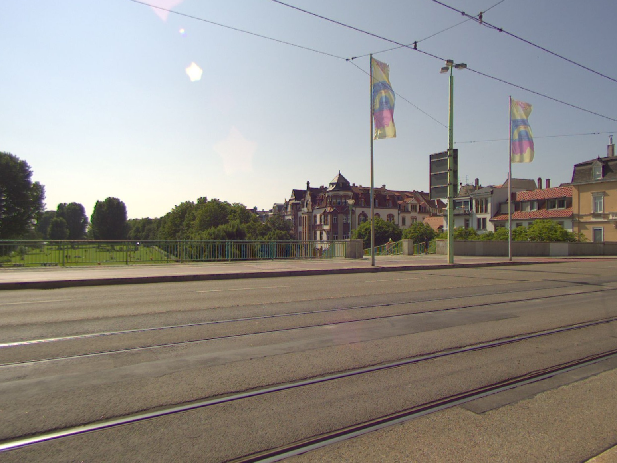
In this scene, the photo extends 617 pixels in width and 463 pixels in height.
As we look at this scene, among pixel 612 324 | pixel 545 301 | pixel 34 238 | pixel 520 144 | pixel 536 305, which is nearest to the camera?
pixel 612 324

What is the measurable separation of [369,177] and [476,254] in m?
11.7

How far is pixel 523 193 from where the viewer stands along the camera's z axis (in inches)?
2354

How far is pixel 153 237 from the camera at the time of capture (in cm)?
1831

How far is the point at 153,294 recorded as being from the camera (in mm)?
9590

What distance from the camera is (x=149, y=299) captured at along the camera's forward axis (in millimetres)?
8884

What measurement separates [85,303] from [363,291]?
21.6 ft

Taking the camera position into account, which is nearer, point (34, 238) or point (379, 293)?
point (379, 293)

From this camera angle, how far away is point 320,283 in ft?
40.2

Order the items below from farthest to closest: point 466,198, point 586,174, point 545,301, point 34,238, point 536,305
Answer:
point 466,198, point 586,174, point 34,238, point 545,301, point 536,305

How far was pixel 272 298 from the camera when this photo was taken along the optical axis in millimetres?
8938

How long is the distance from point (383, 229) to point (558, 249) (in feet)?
118

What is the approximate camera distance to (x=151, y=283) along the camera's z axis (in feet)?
40.7

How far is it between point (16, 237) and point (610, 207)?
56.1m

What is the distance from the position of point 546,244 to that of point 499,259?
13.3m

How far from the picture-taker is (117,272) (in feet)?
44.1

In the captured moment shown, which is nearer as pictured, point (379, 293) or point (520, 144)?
point (379, 293)

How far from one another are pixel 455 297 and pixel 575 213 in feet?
167

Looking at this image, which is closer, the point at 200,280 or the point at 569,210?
the point at 200,280

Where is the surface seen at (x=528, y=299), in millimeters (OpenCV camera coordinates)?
(4889, 1445, 8792)

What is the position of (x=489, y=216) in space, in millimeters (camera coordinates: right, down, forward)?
(27830, -2257, 60886)

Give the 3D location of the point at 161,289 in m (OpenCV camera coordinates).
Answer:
(-3.88, 1.48, 10.35)

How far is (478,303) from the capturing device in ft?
26.6
